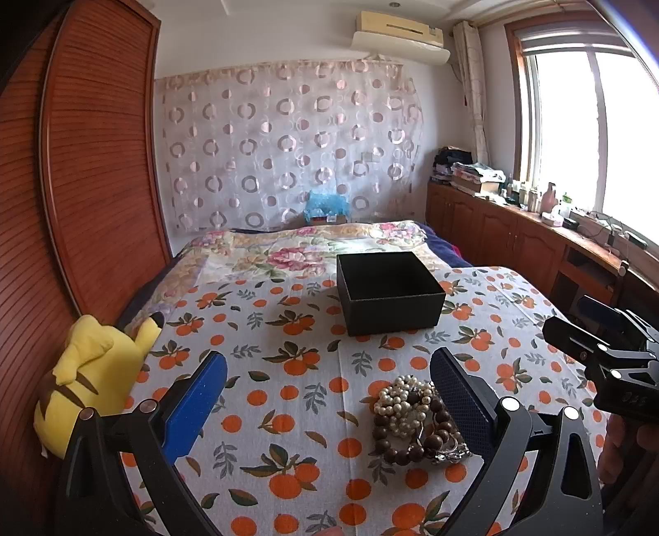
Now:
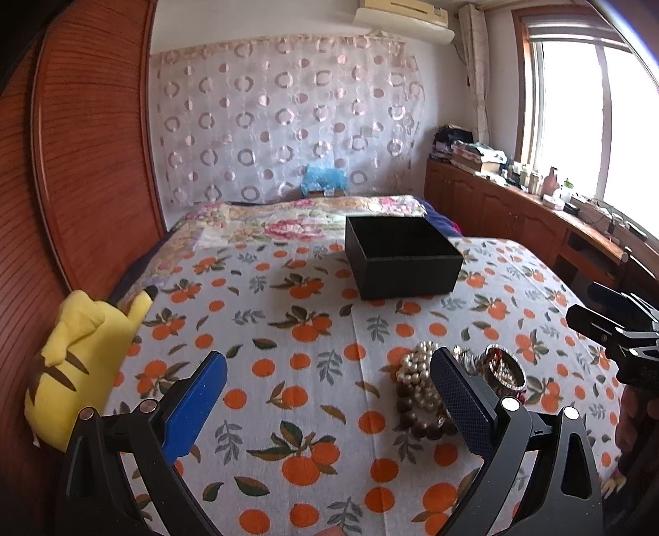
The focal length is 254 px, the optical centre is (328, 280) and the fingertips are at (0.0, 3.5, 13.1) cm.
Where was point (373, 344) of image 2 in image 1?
[356, 378]
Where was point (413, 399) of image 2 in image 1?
[388, 428]
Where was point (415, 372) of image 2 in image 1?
[390, 404]
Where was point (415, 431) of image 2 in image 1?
[387, 457]
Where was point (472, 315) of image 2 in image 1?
[454, 348]
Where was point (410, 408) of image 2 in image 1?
[384, 437]
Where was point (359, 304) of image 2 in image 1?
[346, 340]
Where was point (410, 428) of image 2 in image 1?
[383, 454]
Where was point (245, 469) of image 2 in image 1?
[238, 483]
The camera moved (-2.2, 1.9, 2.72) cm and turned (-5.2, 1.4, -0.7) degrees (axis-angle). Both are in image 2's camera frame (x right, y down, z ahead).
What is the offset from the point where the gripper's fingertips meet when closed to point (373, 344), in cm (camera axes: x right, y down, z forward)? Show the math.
Match in image 1: (356, 378)
Lens distortion: small
Corrected for the turn = (356, 378) rotated by (5.2, -1.4, 0.7) degrees = (348, 352)
Parallax in x = 348 - 373 = -25 px
Pixels from centre = 348 - 328 = 20 px
Depth = (focal length * move right - pixels from centre * move ahead) / parallax = (254 * (-2.2) - 20 * 2.72) / (-25) = (-558.8 - 54.4) / (-25) = -613.2 / (-25) = 24.5 cm
Right of the camera: about 4.5 cm
Down from the camera: about 6.4 cm
From the fingertips = (right, down, depth) - fingertips = (4.5, 6.4, 24.5) - (0.0, 3.5, 13.1) = (4.5, 2.9, 11.4) cm
Between the fingers? no
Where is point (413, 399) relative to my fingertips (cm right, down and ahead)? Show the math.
Match in image 1: (388, 428)
Lens distortion: large, but it has little effect on this depth
Corrected for the turn = (388, 428) rotated by (5.2, -1.4, 0.7) degrees = (377, 399)
Parallax in x = 377 - 413 = -36 px
Pixels from centre = 377 - 328 = 49 px
Depth = (focal length * move right - pixels from centre * move ahead) / parallax = (254 * (-2.2) - 49 * 2.72) / (-36) = (-558.8 - 133.28) / (-36) = -692.08 / (-36) = 19.2 cm
Right of the camera: about 7.3 cm
Down from the camera: about 10.2 cm
From the fingertips = (right, down, depth) - fingertips = (7.3, 10.2, 19.2) - (0.0, 3.5, 13.1) = (7.3, 6.7, 6.1) cm
Between the fingers? no
